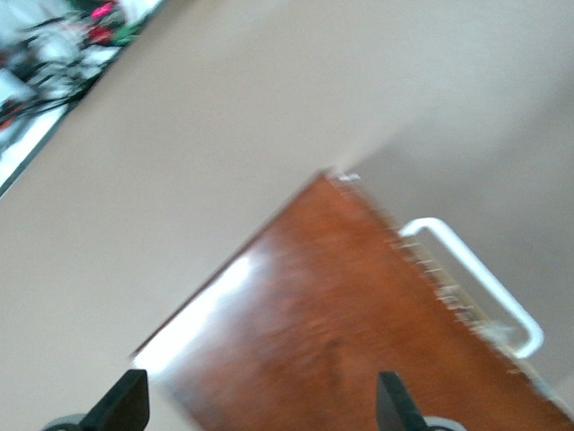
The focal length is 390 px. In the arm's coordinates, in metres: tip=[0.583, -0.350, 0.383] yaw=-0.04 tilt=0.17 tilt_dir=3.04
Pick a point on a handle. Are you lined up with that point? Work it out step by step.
Handle: at (440, 230)
Going straight down, the gripper lands at: (308, 300)
Error right in the image ~ 0.153 m
Error up in the image ~ 0.050 m
Image right, in the arm's axes = (cos(yaw), sin(yaw)) = (cos(-0.04), sin(-0.04)) = (0.999, -0.040)
Image up, in the arm's axes = (-sin(yaw), cos(yaw)) = (0.040, 0.999)
Move = error right * image right + error up * image up = 0.153 * (0.999, -0.040) + 0.050 * (0.040, 0.999) = (0.155, 0.044) m
New position = tip + move = (0.583, -0.350) + (0.155, 0.044) = (0.738, -0.306) m
Length of the move = sqrt(0.155**2 + 0.044**2) = 0.161 m
Lined up (within 0.02 m)? 0.161 >= 0.02, so no
